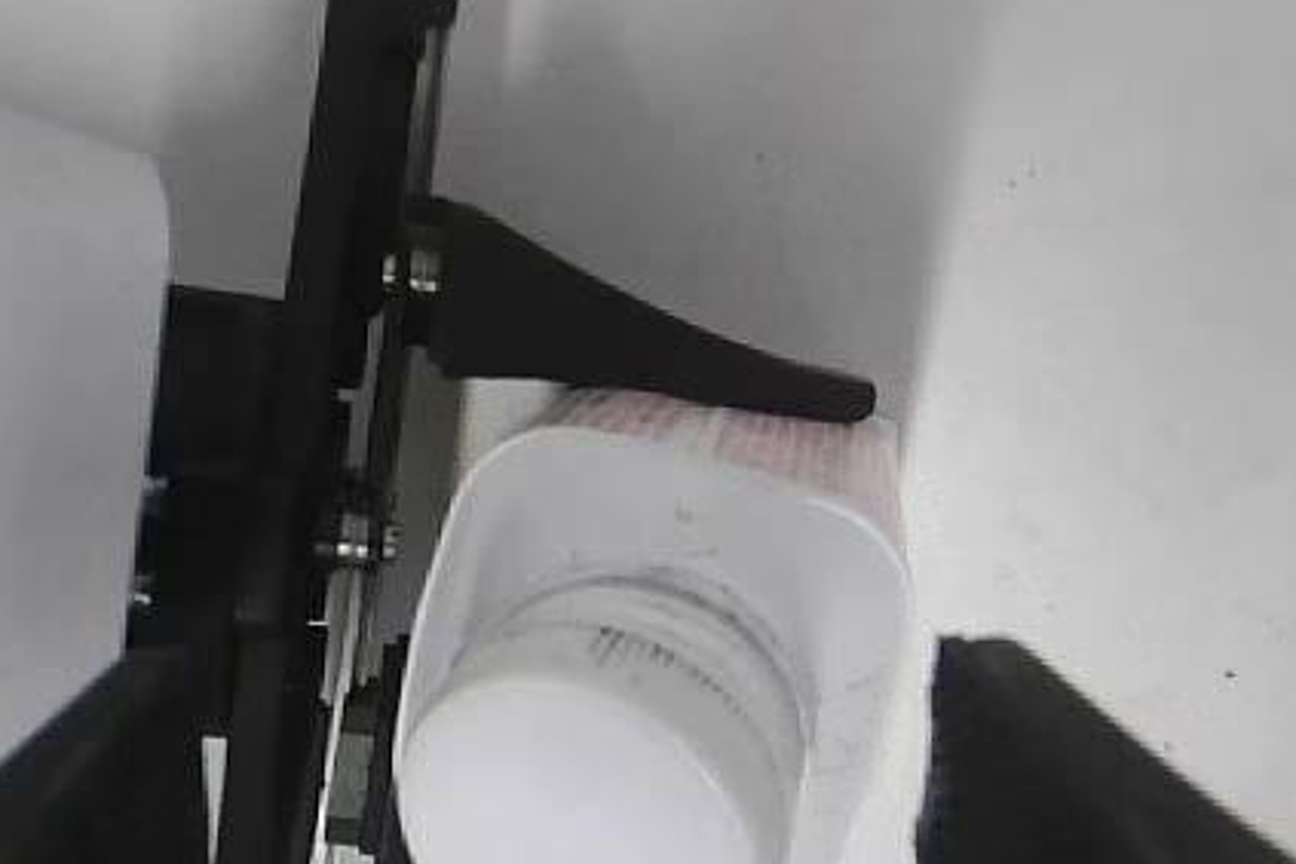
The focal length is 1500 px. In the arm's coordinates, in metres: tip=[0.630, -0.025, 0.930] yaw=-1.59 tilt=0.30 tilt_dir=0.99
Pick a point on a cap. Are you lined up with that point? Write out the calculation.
Cap: at (605, 822)
Where the gripper would land: (632, 637)
Gap right in the image ≈ -0.001 m
Gap up in the image ≈ -0.017 m
Image right, in the arm's axes = (cos(yaw), sin(yaw)) = (cos(-1.59), sin(-1.59)) = (-0.019, -1.000)
Image up, in the arm's axes = (-sin(yaw), cos(yaw)) = (1.000, -0.019)
Move = gap right × image right + gap up × image up = -0.001 × (-0.019, -1.000) + (-0.017) × (1.000, -0.019) = (-0.017, 0.001) m
New position = tip + move = (0.630, -0.025) + (-0.017, 0.001) = (0.613, -0.024) m
Distance to move = √((-0.017)² + 0.001²) = 0.017 m
Lined up (within 0.02 m)? 0.017 < 0.02, so yes
